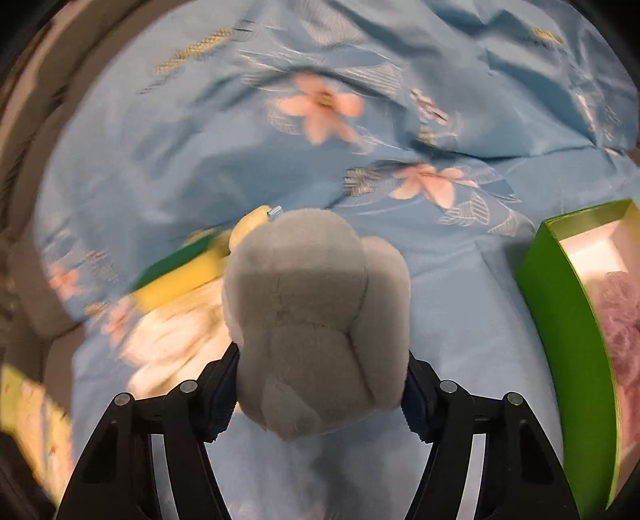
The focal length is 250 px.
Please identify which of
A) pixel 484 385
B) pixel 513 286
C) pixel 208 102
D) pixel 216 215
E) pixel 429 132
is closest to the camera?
pixel 484 385

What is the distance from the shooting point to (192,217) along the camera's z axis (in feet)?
0.96

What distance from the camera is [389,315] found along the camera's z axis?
0.09 metres

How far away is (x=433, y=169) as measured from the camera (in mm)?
252

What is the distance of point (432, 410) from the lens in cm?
6.6

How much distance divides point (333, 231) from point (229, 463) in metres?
0.18

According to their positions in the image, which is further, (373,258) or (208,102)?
(208,102)

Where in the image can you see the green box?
[560,304]

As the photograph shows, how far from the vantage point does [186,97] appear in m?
0.19

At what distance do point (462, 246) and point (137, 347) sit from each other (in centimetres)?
29.2

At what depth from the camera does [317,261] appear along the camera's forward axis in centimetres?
8.8

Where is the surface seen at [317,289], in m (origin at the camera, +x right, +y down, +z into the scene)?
(0.000, 0.006, 0.088)

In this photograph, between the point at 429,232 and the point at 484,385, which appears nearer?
the point at 484,385

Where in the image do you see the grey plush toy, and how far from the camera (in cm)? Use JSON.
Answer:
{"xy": [316, 320], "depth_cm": 8.9}

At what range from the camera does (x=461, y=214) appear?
0.21 meters

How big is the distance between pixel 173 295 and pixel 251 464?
14.7 centimetres

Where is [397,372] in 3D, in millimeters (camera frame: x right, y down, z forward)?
(30, 37, 84)

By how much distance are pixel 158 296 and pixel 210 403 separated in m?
0.15

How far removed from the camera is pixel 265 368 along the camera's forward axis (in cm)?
8.8
